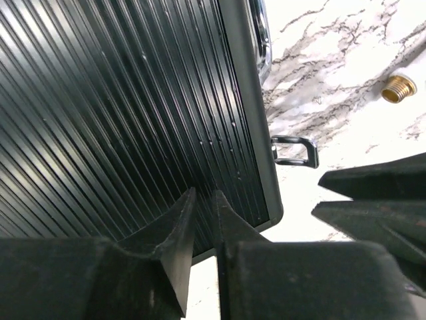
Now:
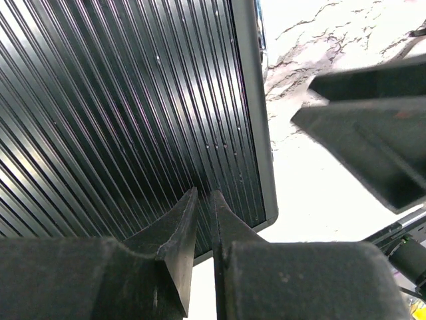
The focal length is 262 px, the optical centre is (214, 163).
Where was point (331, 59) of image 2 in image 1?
[343, 51]
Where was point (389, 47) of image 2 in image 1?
[411, 35]
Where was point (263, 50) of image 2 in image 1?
[267, 43]
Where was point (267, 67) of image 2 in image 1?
[272, 61]
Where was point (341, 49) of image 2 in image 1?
[355, 39]
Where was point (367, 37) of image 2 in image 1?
[385, 25]
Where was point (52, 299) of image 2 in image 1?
on the gripper
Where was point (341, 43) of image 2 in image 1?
[354, 33]
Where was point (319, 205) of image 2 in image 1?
hidden
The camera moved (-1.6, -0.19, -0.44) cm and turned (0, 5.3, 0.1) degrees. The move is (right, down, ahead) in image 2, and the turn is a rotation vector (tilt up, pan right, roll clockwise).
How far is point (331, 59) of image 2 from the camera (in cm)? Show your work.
In image 1: (343, 51)
Lens distortion: small
Corrected for the turn = (343, 51) rotated by (0, -5.3, -0.1) degrees = (314, 55)
Disparity in x = 314 - 331 = -17 px
Pixels from centre = 314 - 214 = 100 px
Depth = (focal length * move right - pixels from centre * move ahead) / disparity = (262 * (-1.6) - 100 * (-0.44)) / (-17) = (-419.2 - (-44)) / (-17) = -375.2 / (-17) = 22.1 cm
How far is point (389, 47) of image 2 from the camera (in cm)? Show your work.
In image 1: (411, 35)
Lens distortion: small
Corrected for the turn = (411, 35) rotated by (0, -5.3, -0.1) degrees = (375, 43)
Disparity in x = 375 - 389 = -14 px
Pixels from centre = 375 - 214 = 161 px
Depth = (focal length * move right - pixels from centre * move ahead) / disparity = (262 * (-1.6) - 161 * (-0.44)) / (-14) = (-419.2 - (-70.84)) / (-14) = -348.36 / (-14) = 24.9 cm
